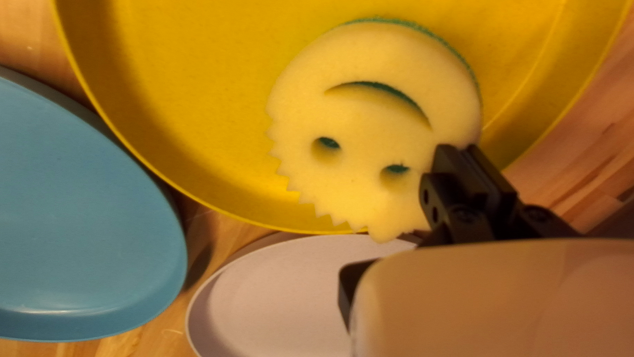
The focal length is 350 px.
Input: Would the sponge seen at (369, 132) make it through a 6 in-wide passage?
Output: Yep
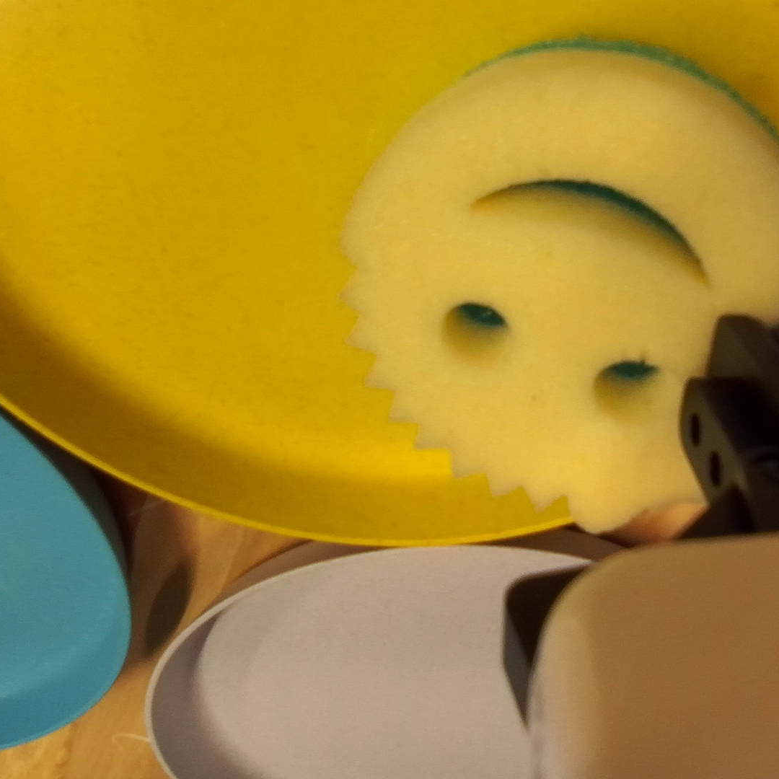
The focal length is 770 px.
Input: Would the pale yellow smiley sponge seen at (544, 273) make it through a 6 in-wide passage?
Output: Yep
